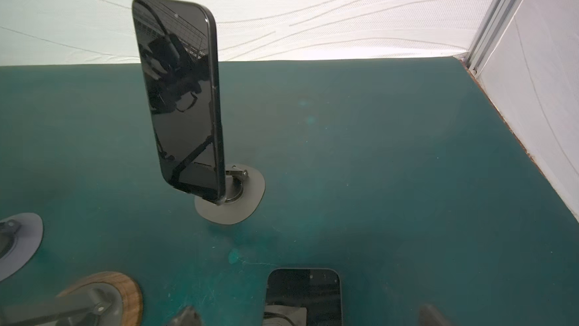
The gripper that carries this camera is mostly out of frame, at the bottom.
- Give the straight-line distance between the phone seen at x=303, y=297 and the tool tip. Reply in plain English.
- The phone seen at x=303, y=297 lies roughly 124 millimeters from the fingertips.
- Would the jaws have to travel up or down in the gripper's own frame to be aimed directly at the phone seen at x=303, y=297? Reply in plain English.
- For pointing at the phone seen at x=303, y=297, the required vertical shift in the gripper's frame is down.
